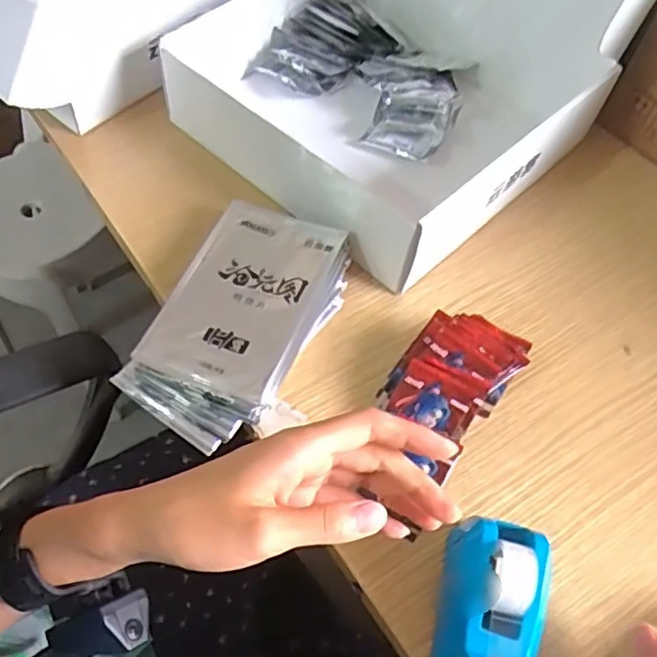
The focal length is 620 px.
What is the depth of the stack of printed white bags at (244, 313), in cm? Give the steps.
Opposite edges: (343, 231), (197, 450)
Physical span ≈ 21.3 cm
Apparent span = √((343 − 197)² + (450 − 231)²) = 263 px
Depth = focal length × physical span ÷ apparent span = 620 × 21.3 ÷ 263 = 50.2 cm
